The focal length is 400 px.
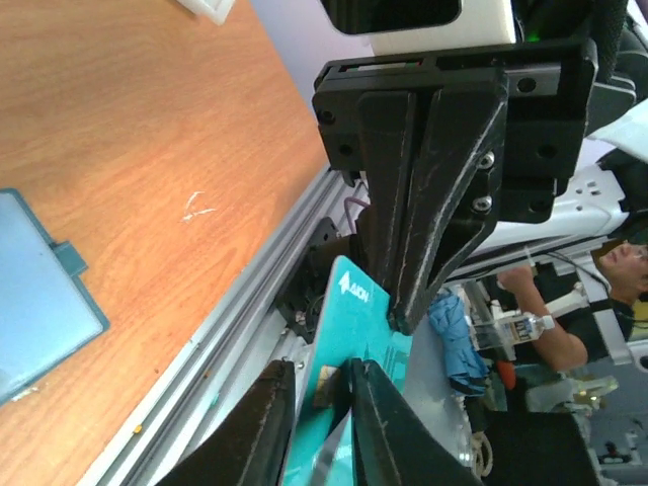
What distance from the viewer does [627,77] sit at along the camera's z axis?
0.209m

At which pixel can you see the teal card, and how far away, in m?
[354, 339], 0.097 m

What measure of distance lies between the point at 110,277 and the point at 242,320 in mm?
130

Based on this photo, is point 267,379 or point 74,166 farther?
point 74,166

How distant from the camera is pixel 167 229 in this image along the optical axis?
330mm

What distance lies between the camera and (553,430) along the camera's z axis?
4.479ft

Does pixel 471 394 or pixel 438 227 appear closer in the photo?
pixel 438 227

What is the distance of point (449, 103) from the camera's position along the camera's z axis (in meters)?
0.127

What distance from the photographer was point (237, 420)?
0.210 feet

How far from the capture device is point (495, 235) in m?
0.399

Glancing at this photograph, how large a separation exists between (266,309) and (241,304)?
0.035 metres

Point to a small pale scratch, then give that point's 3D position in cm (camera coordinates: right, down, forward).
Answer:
[190, 215], at (-11.8, -2.2, 35.8)

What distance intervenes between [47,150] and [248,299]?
8.08 inches

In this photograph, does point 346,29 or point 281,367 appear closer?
point 281,367

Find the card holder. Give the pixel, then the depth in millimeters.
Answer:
(41,294), 218 millimeters

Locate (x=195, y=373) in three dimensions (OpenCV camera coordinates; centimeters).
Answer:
(-9.8, 10.5, 31.1)

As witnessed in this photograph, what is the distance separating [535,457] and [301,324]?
1.286 metres

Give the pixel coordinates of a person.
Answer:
[552,345]

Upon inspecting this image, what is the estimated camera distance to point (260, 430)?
61mm

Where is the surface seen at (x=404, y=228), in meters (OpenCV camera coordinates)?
(0.026, -0.004, 0.123)

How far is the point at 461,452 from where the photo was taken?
29.38 inches
